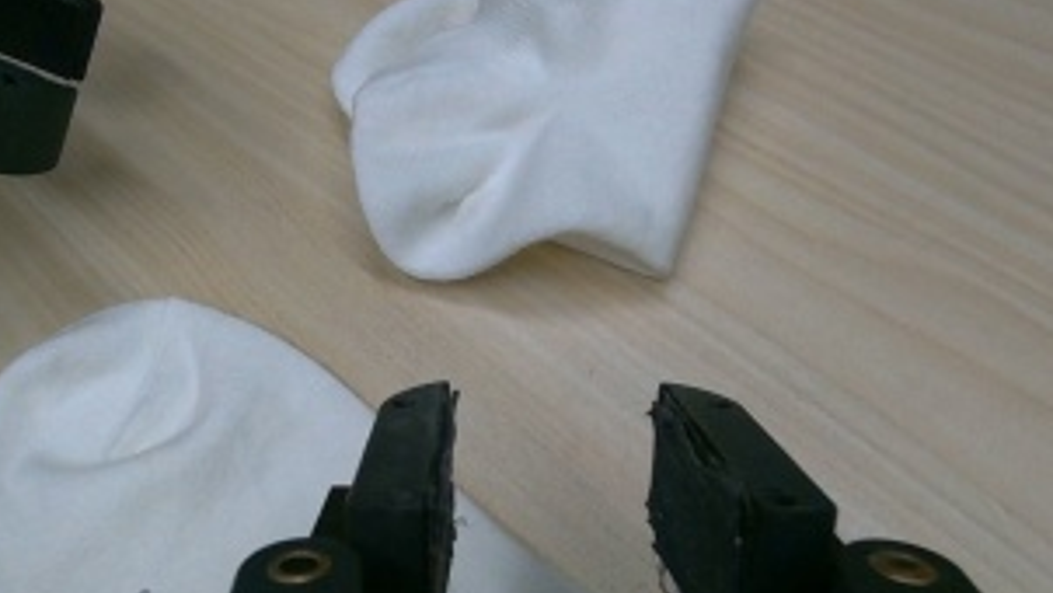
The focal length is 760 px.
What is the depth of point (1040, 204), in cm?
17.1
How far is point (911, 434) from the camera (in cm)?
15.1
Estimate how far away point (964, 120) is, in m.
0.183
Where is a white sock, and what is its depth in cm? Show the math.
Position in the image: (531, 88)
Edges: (353, 129), (713, 129)
Span in the image = 713 - 353 = 360 px
Real span ~ 8.2 cm
Distance from the camera = focal length * real span / span in the image = 760 * 8.2 / 360 = 17.3 cm
